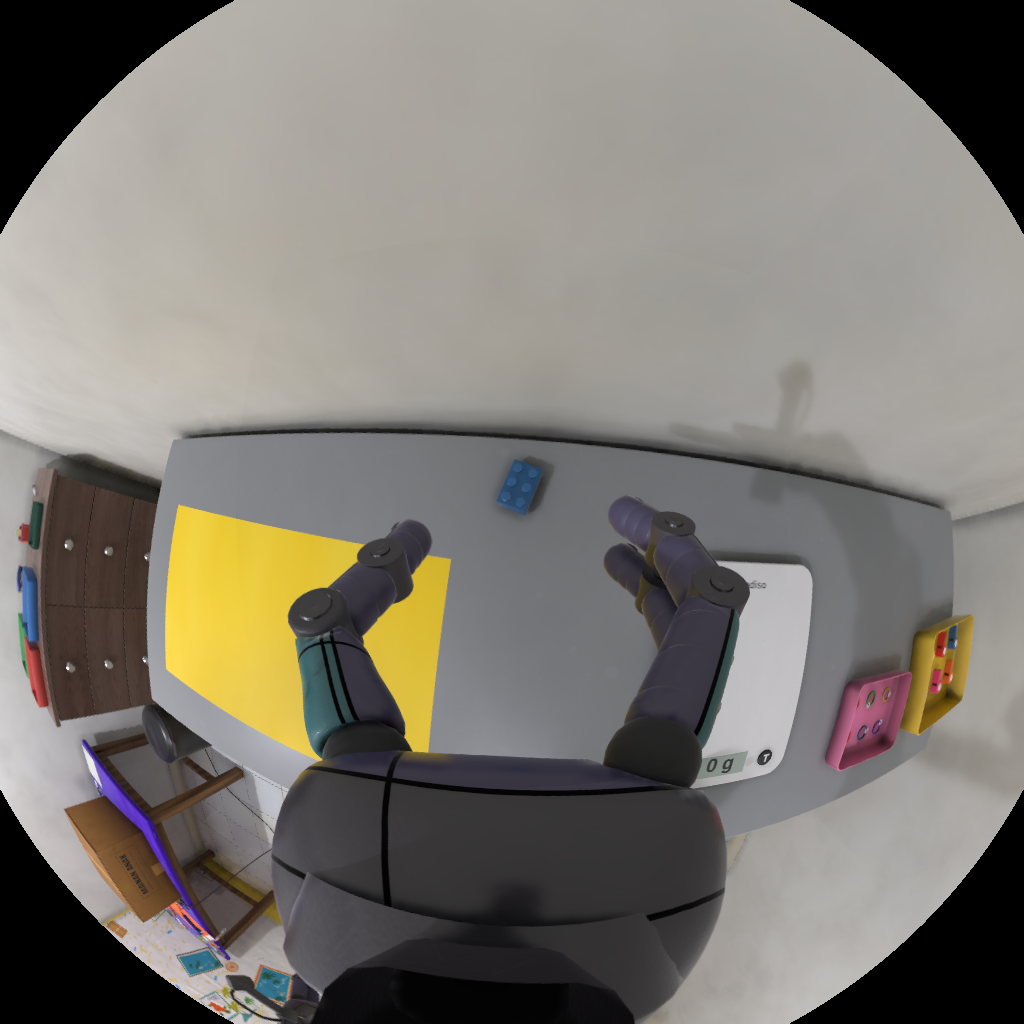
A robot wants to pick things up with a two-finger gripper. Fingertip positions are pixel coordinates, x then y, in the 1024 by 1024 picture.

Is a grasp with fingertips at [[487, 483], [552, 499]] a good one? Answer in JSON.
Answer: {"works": true}

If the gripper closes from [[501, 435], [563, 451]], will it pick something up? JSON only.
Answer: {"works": false, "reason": "misses"}

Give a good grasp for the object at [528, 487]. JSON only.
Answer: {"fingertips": [[494, 478], [546, 499]]}

